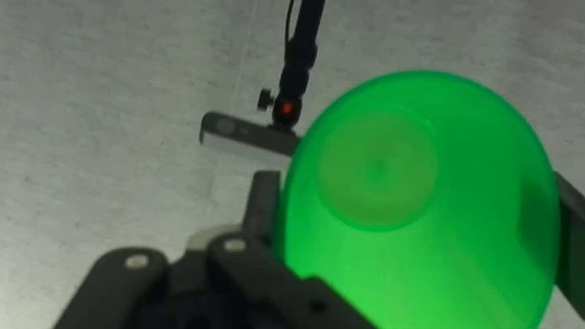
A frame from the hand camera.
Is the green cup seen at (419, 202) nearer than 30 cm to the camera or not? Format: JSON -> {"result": true}
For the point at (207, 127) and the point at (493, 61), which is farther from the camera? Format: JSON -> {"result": "point at (493, 61)"}
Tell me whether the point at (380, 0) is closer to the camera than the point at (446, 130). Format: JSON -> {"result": false}
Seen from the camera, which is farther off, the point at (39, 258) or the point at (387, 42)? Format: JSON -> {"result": "point at (39, 258)"}
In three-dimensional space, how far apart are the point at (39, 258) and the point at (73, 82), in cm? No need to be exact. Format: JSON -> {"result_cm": 36}
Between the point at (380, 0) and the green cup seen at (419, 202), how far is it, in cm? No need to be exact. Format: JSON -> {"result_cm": 91}
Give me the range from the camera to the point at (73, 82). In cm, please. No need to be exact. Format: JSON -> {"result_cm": 114}
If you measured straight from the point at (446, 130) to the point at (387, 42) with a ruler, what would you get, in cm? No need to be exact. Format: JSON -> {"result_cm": 90}
